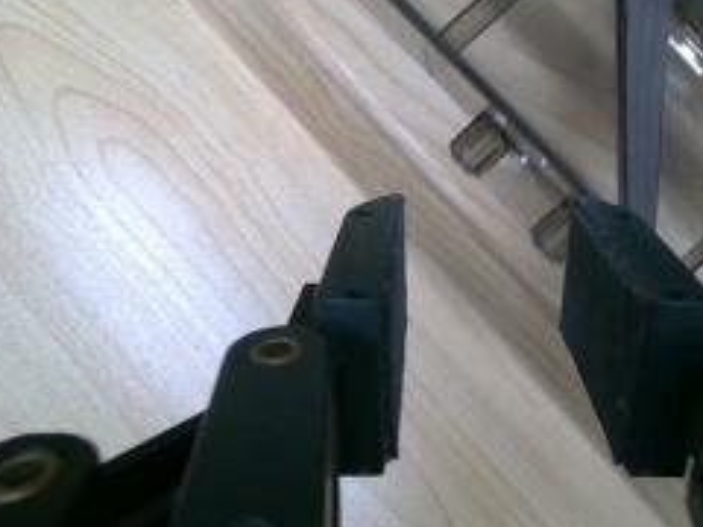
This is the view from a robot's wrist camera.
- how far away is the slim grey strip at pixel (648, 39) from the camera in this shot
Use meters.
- Estimated at 0.133 meters.
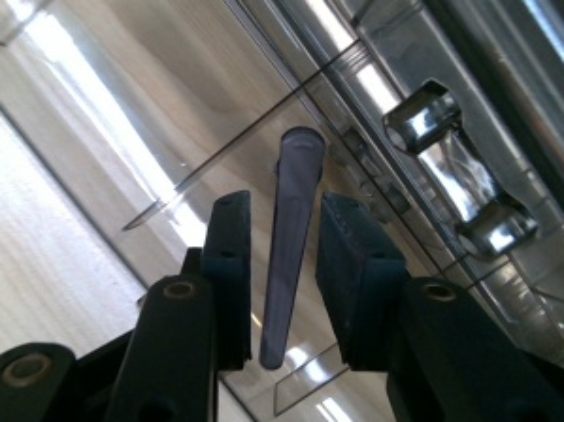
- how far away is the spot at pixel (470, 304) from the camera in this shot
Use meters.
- Estimated at 0.068 meters.
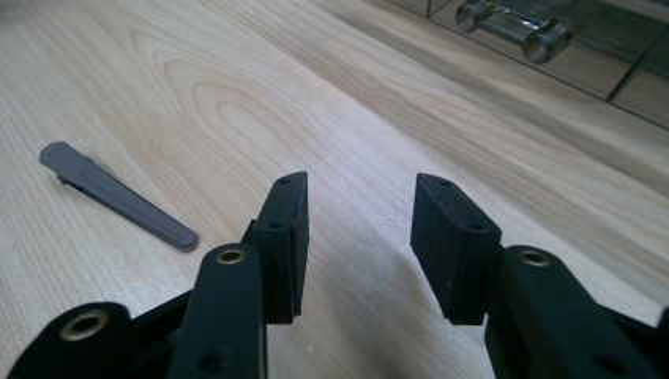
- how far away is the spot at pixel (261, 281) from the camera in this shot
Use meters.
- Estimated at 0.062 meters.
